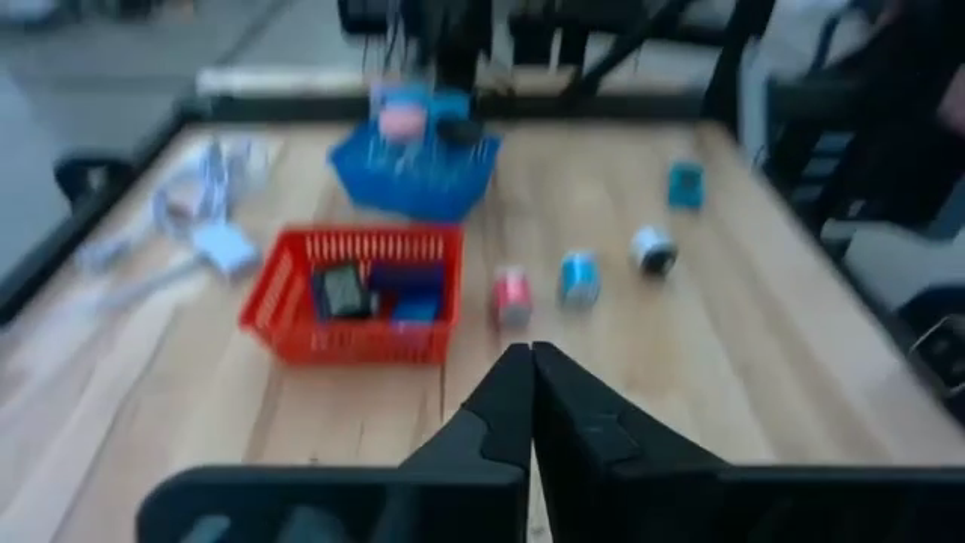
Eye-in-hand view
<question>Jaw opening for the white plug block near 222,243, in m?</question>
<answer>It's about 0.041m across.</answer>
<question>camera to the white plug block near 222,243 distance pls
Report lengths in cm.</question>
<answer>Somewhere near 45.3cm.</answer>
